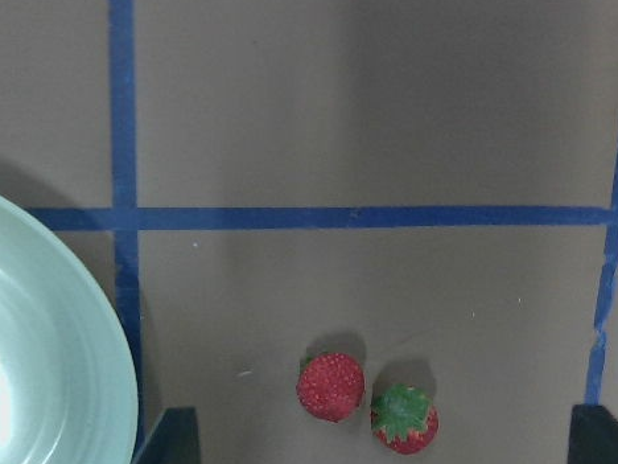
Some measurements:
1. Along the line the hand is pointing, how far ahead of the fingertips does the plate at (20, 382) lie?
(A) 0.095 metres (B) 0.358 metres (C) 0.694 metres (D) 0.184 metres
(A)
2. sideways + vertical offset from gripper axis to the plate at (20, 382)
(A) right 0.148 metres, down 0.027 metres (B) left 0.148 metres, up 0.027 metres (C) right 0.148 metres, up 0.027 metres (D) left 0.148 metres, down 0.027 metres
(D)
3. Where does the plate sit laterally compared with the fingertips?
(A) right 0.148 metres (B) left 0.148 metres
(B)
